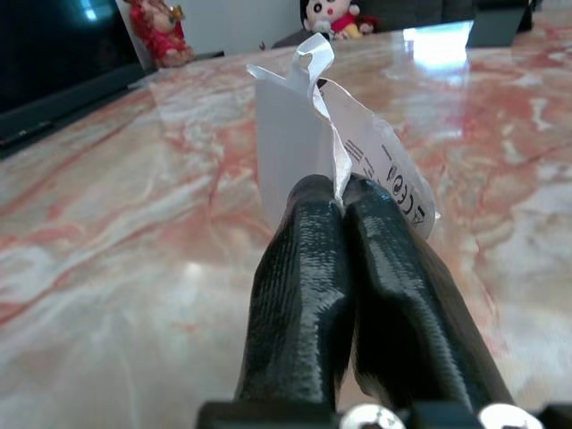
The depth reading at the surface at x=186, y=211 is 31.2 centimeters.
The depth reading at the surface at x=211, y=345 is 19.3 centimeters.
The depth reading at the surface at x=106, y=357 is 19.9 centimeters.
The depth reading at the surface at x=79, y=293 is 24.9 centimeters.
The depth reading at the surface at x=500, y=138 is 31.7 centimeters.
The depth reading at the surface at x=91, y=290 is 24.9 centimeters.
